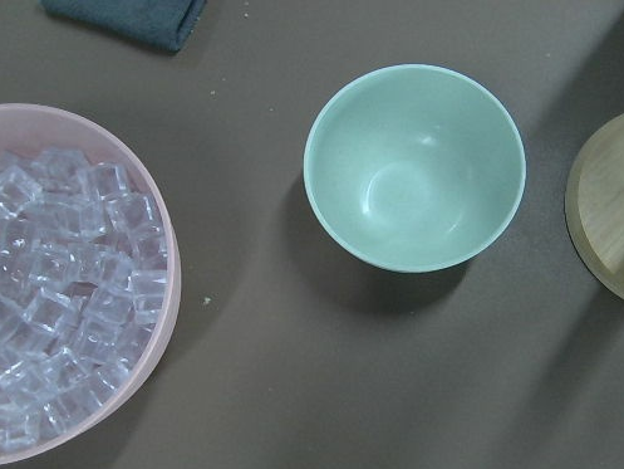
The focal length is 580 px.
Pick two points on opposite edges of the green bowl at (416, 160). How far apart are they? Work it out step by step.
True span ≈ 13.4 cm
Opposite edges: (338, 91), (490, 243)
Apparent span = sqrt((490 - 338)^2 + (243 - 91)^2) = 215 px
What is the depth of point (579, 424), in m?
0.374
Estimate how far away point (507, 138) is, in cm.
35.9
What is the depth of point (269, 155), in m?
0.421
